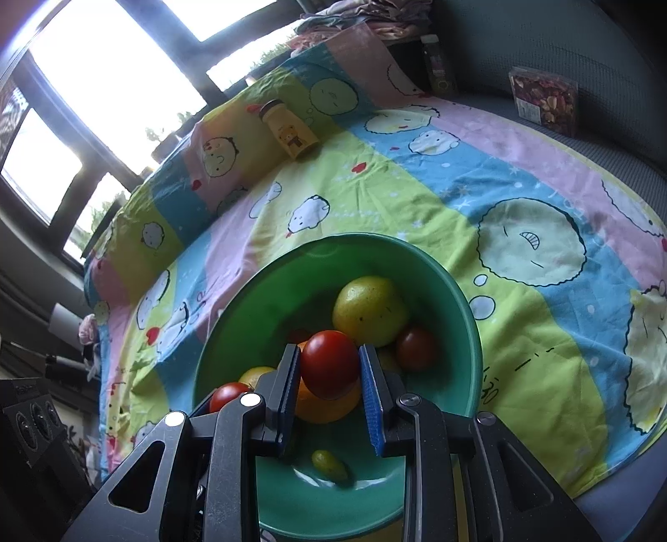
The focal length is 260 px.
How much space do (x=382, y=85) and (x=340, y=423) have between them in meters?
0.654

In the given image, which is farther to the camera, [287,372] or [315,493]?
[315,493]

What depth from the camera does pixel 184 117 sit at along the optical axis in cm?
93.3

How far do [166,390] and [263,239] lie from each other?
0.918 ft

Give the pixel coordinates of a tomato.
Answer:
(227, 396)

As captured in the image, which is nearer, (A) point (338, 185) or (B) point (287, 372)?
(B) point (287, 372)

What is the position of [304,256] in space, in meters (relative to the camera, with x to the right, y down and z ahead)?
(-0.022, -0.024, 0.209)

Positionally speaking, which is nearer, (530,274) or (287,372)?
(287,372)

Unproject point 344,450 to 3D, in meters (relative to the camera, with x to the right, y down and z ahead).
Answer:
(0.010, 0.126, 0.167)

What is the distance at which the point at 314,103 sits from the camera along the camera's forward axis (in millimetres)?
468

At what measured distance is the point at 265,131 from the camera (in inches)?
18.72

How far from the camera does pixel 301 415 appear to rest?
0.164m

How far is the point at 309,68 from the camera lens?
44.2cm

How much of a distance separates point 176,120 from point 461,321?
1.453m

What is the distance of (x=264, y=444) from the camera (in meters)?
0.064

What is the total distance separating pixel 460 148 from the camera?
0.295m

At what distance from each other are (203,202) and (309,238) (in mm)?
379

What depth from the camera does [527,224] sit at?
0.640ft
